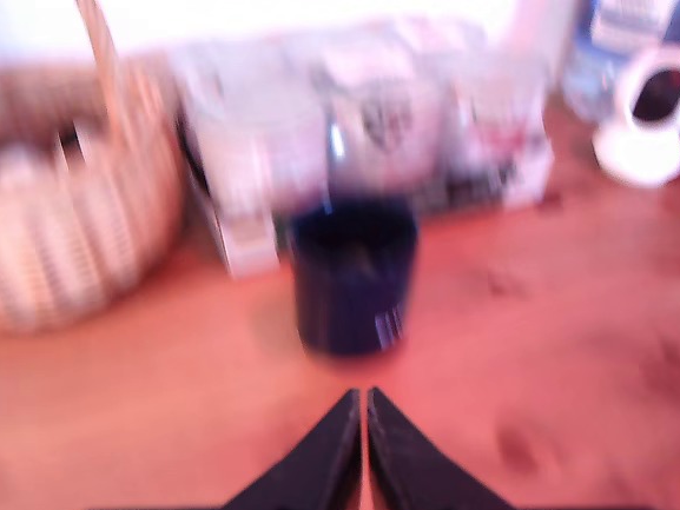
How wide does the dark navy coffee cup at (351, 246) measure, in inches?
About 3 in.

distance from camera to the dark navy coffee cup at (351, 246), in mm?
About 365 mm.

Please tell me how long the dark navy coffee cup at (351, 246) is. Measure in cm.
About 10 cm.

